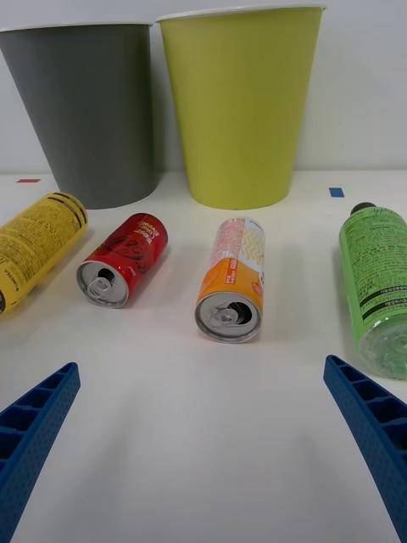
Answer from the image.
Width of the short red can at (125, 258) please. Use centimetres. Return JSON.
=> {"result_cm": 5.1}
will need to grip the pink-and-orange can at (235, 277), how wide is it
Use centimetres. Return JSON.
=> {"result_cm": 4.8}
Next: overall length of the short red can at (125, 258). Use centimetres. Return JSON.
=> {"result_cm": 11.1}
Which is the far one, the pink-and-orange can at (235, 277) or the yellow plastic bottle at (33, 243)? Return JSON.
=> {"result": "yellow plastic bottle"}
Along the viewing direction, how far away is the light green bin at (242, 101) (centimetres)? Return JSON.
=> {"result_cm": 38.2}
